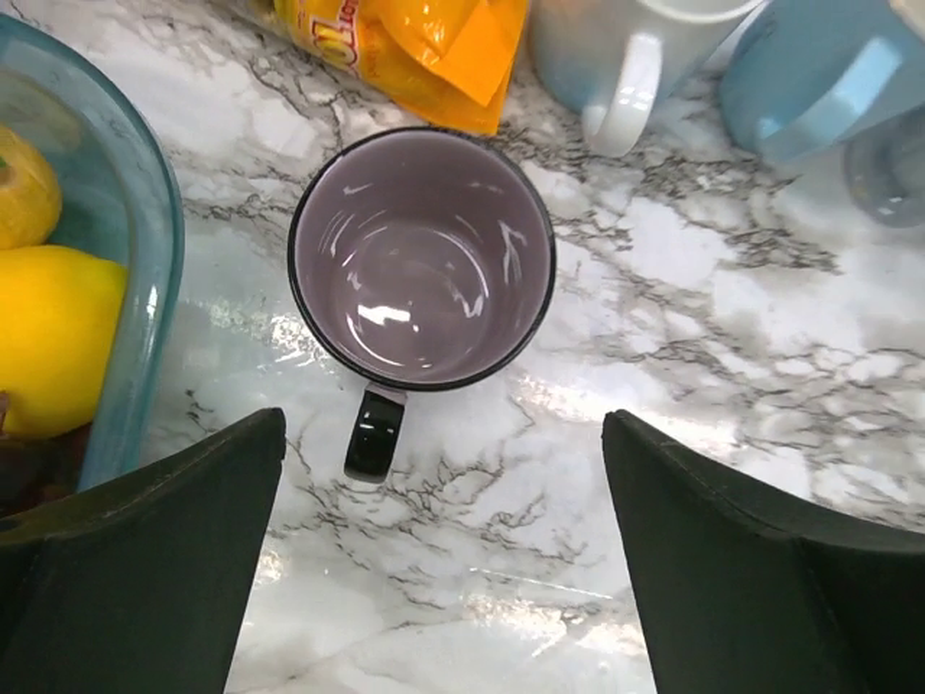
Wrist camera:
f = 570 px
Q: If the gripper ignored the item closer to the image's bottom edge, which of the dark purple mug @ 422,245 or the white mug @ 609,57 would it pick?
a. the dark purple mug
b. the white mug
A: b.
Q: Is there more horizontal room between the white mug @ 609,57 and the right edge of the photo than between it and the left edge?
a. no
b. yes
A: a.
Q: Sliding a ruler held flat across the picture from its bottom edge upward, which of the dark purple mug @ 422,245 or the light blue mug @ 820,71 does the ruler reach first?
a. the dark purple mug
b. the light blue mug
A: a.
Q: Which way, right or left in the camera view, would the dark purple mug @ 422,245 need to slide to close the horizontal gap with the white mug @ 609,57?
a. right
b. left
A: a.
